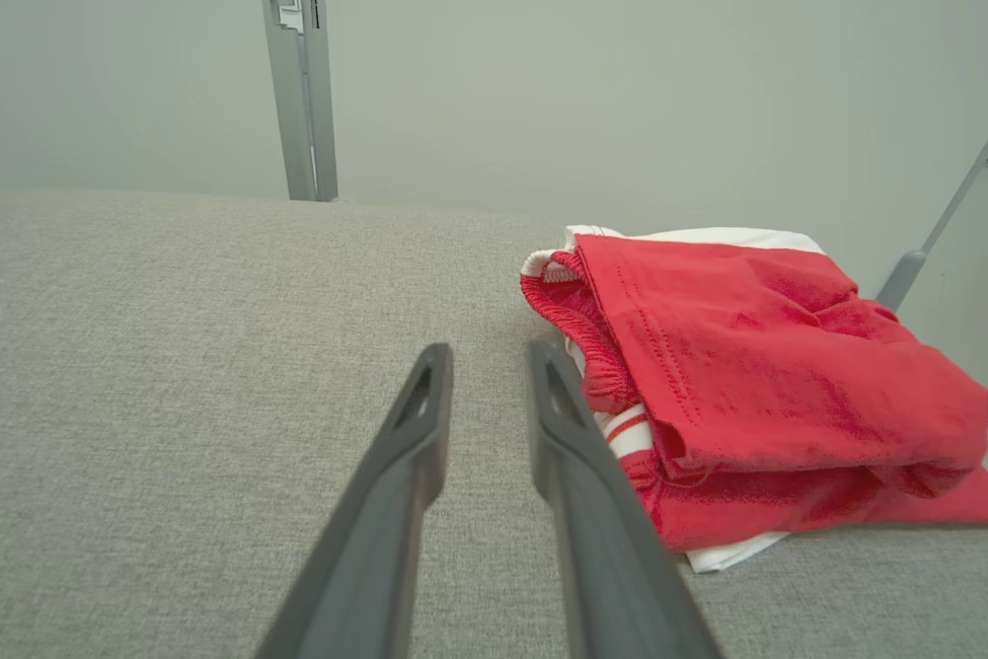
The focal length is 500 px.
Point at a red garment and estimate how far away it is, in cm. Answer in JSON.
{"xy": [820, 418], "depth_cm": 17.8}
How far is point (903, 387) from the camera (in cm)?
17.6
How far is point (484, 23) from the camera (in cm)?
62.7
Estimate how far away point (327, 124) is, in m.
0.70
